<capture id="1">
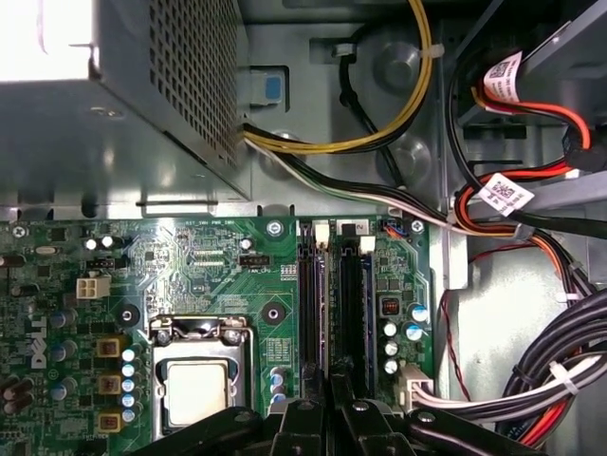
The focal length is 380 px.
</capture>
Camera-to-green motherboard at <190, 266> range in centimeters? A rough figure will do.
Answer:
19 cm
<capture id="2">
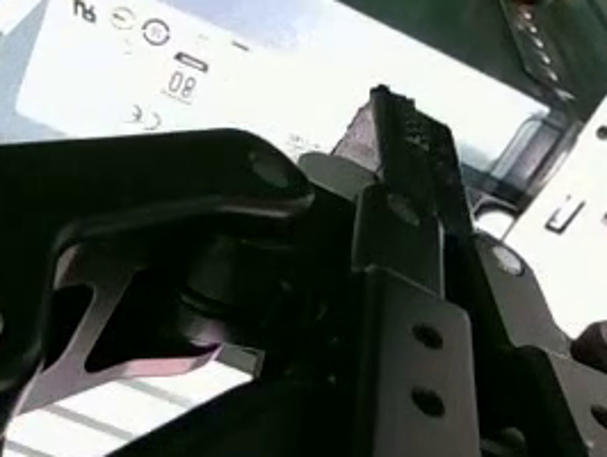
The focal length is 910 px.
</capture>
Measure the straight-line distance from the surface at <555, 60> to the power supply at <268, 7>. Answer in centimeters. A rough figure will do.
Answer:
9 cm
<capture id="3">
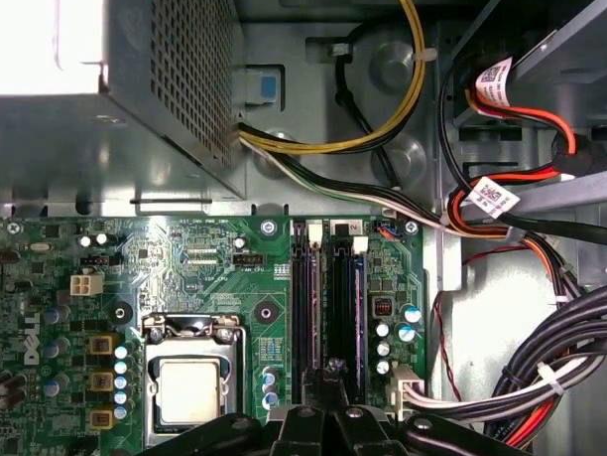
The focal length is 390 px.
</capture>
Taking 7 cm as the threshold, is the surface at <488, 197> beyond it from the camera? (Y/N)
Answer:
Y
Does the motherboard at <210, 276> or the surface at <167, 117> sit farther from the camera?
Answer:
the motherboard at <210, 276>
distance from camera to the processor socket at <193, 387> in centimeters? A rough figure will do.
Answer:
19 cm
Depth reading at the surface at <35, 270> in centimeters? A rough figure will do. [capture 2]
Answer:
8 cm
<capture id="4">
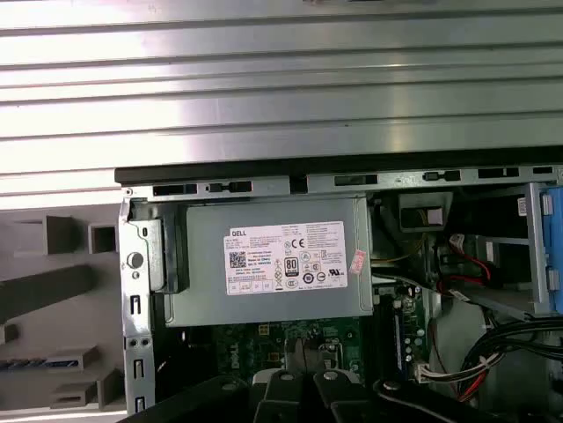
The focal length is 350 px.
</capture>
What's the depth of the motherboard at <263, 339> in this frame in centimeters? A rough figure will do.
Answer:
36 cm
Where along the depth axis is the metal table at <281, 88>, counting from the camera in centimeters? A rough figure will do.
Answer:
39 cm
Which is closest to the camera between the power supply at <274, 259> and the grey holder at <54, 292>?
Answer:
the power supply
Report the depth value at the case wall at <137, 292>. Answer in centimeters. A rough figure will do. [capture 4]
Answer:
21 cm
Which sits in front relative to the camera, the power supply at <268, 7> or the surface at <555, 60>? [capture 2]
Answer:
the power supply at <268, 7>
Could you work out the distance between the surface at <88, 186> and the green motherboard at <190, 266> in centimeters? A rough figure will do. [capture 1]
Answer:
6 cm
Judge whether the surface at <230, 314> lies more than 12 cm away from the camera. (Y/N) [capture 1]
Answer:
Y
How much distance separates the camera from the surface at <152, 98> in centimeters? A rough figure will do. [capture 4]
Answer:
38 cm
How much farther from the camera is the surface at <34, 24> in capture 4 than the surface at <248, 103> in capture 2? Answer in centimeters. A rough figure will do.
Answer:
16 cm
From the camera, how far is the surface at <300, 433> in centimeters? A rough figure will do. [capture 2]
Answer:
8 cm
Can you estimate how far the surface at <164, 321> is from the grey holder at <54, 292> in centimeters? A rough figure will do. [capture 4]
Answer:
16 cm
